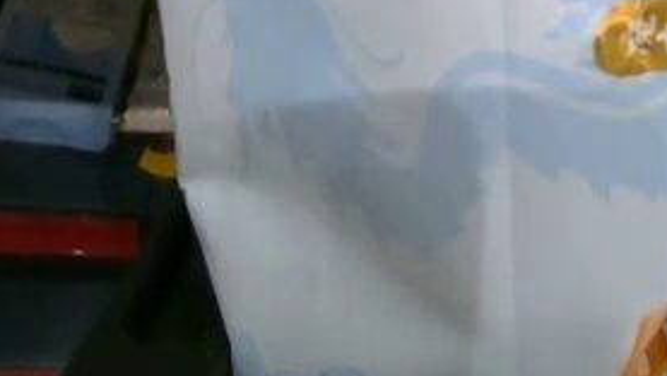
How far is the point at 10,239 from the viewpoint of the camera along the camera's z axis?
716 mm

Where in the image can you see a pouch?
[453, 63]

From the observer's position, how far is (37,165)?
2.346 feet

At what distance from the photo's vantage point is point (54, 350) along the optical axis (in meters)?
1.035

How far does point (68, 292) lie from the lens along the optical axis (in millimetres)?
1060

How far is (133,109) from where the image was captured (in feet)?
2.333

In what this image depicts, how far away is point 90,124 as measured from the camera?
2.317ft
